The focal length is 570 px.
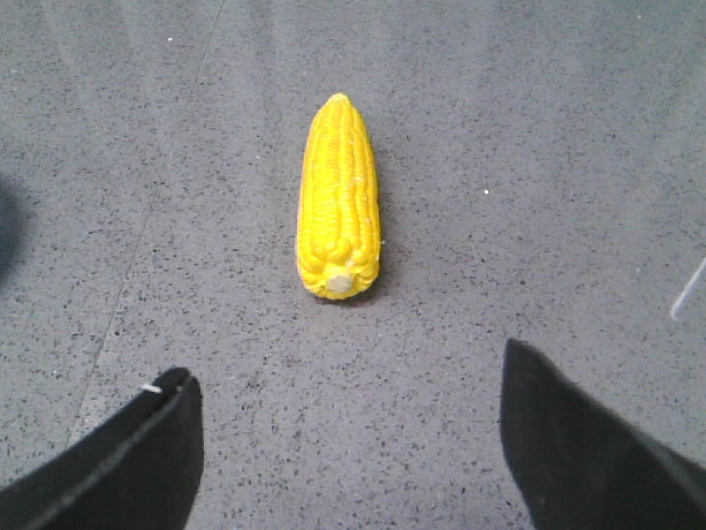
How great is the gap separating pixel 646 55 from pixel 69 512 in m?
0.571

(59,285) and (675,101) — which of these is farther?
(675,101)

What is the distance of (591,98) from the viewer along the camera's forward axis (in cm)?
46.4

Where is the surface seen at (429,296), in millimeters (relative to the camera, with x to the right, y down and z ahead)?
(44, 18, 332)

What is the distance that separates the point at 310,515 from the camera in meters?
0.254

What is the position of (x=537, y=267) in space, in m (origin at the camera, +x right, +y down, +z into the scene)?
(0.112, 0.002, 0.348)

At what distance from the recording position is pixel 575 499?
3.45 inches

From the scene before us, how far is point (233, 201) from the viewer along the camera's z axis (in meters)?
0.377

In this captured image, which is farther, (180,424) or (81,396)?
(81,396)

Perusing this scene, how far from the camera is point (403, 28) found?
529 mm

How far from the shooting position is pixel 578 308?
33.0cm

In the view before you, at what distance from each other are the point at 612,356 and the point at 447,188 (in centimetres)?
15.0

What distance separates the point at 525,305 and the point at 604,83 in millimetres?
254

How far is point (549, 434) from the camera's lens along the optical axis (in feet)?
0.312

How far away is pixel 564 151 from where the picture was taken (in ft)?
1.377

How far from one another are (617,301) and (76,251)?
0.323 m

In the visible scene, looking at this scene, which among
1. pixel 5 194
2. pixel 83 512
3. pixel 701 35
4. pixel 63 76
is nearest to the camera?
pixel 83 512

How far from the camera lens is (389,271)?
34.3cm

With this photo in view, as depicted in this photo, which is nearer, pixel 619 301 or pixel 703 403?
pixel 703 403

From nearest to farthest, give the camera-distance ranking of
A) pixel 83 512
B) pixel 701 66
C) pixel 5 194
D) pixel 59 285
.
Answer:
pixel 83 512
pixel 59 285
pixel 5 194
pixel 701 66

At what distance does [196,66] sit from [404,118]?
0.186 metres

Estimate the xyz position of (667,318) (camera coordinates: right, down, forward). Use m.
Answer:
(0.178, 0.030, 0.327)

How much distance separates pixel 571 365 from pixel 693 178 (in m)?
0.195
